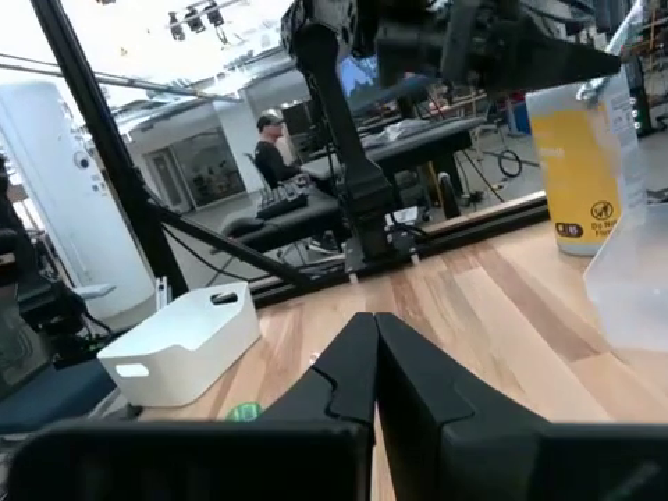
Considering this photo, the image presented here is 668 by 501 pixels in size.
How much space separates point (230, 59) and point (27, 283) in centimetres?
483.9

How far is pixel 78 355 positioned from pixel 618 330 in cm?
86.7

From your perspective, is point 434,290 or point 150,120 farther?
point 150,120

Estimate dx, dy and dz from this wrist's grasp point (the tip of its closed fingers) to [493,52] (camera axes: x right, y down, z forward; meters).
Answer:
(0.113, -0.172, 0.237)

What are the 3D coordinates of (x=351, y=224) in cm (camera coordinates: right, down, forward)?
(3.0, -4.4, 77.4)

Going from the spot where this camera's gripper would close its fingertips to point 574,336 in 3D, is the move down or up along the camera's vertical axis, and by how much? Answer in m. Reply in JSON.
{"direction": "down", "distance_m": 0.062}

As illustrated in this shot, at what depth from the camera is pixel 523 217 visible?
75.4cm

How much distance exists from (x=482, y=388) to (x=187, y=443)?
0.05m

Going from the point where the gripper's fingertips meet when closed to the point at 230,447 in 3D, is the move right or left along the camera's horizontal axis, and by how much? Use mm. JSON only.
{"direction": "left", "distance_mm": 18}

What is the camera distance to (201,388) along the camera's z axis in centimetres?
56.2

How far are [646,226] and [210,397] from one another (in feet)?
1.75

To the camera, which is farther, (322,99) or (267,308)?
(267,308)

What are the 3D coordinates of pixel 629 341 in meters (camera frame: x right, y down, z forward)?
(0.251, 0.077, 0.381)

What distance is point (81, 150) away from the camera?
438.2 centimetres

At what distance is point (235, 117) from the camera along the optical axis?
520.2cm

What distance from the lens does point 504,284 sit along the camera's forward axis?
0.58 m

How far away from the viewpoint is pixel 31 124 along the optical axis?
406.3 cm

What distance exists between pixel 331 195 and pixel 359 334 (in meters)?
1.18

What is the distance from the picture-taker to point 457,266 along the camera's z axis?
0.69 m

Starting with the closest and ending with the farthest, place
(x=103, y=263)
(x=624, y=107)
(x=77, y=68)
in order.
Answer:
(x=624, y=107), (x=77, y=68), (x=103, y=263)

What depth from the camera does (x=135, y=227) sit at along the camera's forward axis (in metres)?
0.77

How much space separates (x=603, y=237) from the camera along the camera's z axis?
551 mm

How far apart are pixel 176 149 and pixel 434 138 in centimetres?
449.1

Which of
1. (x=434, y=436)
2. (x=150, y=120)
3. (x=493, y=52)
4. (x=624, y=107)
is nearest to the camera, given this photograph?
(x=434, y=436)

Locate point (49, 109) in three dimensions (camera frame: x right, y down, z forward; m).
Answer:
(-2.657, -1.319, 4.164)

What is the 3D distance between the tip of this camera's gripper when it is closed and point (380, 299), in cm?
55.8
